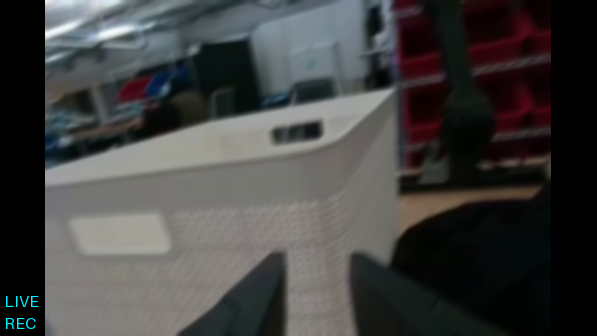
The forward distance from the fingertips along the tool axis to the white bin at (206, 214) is 64 mm.
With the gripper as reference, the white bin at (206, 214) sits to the left.
